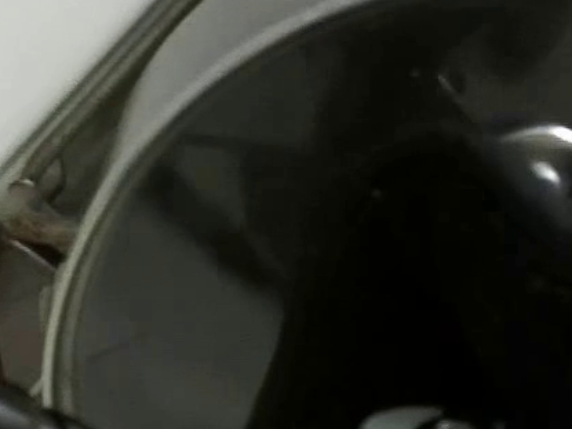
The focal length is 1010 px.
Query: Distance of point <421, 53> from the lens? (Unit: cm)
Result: I'd say 16.2 cm.
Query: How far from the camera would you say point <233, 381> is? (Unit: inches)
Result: Roughly 7.4 in from the viewpoint.
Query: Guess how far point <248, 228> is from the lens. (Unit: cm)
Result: 17.4 cm.
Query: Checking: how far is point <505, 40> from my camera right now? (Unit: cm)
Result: Somewhere near 16.2 cm.
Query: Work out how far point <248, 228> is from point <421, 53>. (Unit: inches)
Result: I get 1.6 in.
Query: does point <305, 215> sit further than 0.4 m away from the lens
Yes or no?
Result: no
